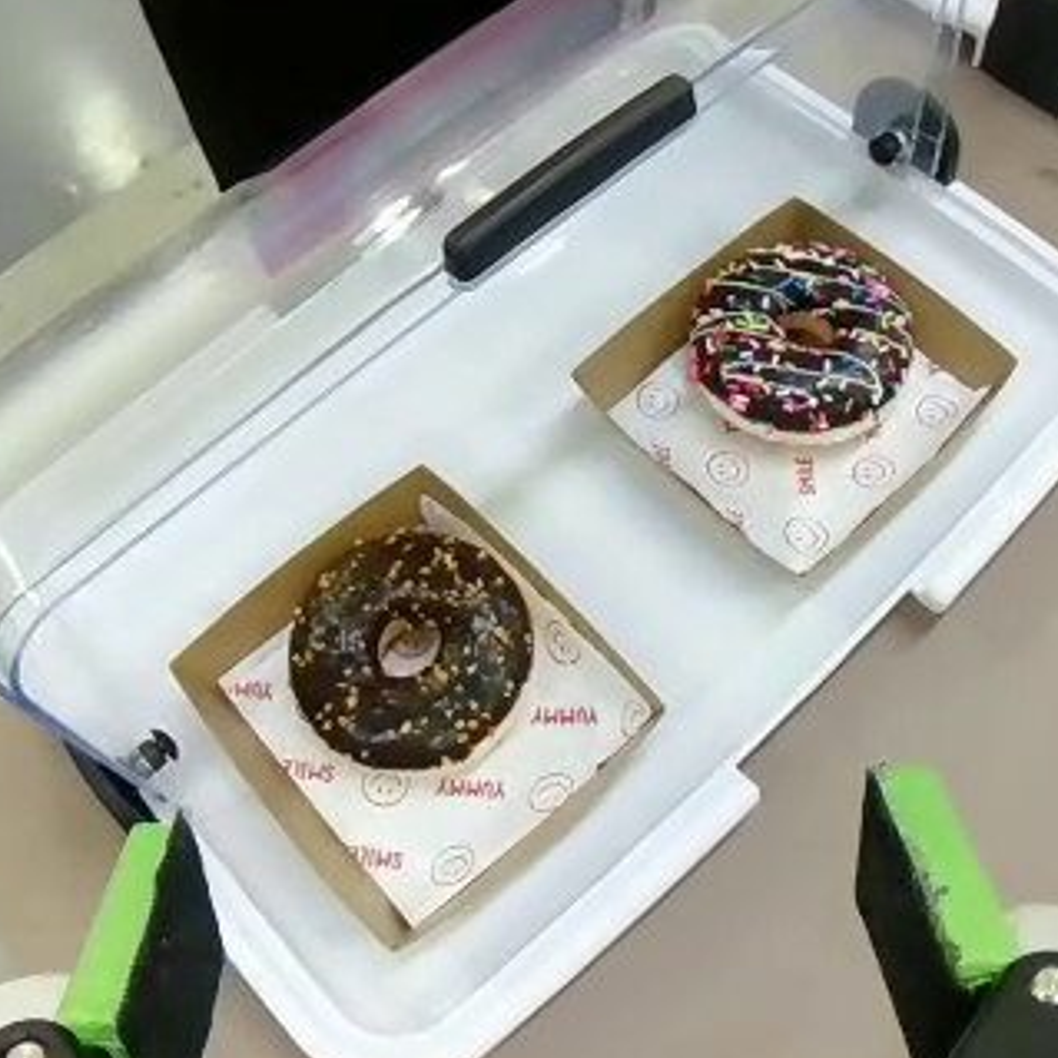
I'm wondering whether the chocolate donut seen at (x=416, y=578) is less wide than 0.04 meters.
no

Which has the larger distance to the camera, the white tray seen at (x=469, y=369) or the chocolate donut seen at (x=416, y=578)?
white tray

